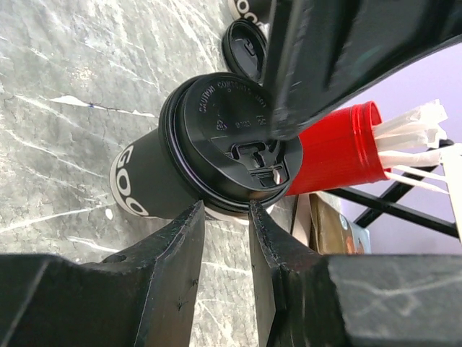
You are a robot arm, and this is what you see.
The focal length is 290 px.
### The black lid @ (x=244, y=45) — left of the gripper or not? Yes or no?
no

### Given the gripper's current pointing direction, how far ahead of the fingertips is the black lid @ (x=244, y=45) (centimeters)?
~31.8 cm

